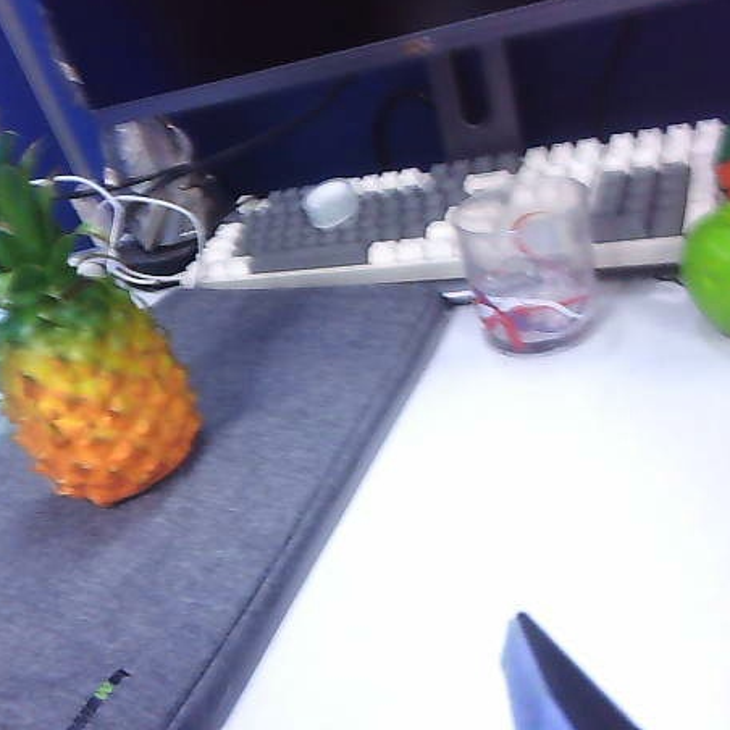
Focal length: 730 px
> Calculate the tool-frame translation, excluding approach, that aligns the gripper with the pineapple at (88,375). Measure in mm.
Left by 111 mm, down by 138 mm.
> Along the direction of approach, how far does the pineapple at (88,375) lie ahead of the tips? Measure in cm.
25.8 cm.
